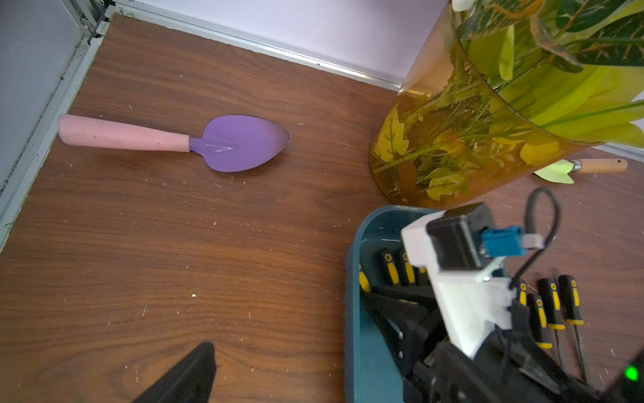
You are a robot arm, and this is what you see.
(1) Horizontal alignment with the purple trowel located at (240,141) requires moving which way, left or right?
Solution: left
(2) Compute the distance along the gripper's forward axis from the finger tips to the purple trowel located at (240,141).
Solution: roughly 22.7 centimetres
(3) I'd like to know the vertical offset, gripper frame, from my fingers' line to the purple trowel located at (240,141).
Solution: up by 4.0 centimetres
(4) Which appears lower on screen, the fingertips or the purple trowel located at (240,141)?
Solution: the fingertips
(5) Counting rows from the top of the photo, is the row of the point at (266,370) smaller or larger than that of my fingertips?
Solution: larger
